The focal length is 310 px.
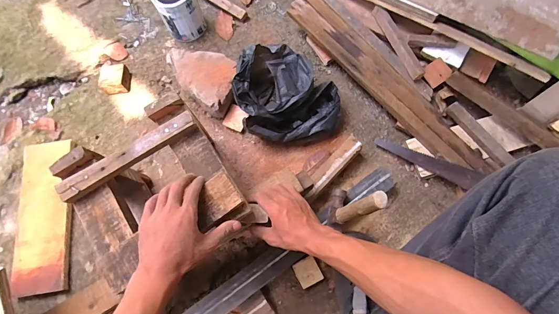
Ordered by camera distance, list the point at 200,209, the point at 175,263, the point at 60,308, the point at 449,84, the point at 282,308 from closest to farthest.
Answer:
1. the point at 175,263
2. the point at 200,209
3. the point at 60,308
4. the point at 282,308
5. the point at 449,84

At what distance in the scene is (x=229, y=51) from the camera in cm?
87.3

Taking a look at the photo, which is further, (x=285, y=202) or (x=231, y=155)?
(x=231, y=155)

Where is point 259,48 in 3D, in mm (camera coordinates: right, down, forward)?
(-49, -260, 746)

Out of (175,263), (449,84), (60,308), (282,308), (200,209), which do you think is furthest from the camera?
(449,84)

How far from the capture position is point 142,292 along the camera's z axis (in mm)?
361

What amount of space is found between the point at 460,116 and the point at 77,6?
3.661 feet

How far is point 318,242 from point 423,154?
0.416 metres

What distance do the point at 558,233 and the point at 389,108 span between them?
1.719 feet

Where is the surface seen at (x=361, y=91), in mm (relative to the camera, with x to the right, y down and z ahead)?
(216, -172, 813)

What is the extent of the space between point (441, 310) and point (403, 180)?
0.494 metres

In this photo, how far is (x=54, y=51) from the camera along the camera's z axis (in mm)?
908

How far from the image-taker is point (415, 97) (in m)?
0.754

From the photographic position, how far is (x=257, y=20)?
0.896 m

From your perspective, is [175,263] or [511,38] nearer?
[175,263]

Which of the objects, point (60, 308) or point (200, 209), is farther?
point (60, 308)

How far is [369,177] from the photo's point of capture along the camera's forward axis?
70.7 centimetres

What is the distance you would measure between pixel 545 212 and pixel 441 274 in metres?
0.107

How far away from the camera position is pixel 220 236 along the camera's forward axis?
0.457 metres

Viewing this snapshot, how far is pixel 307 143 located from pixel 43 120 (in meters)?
0.696

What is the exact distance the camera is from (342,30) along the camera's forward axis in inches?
32.40

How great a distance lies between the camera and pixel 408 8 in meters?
0.787

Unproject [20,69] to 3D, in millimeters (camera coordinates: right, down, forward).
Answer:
(-741, -251, 894)
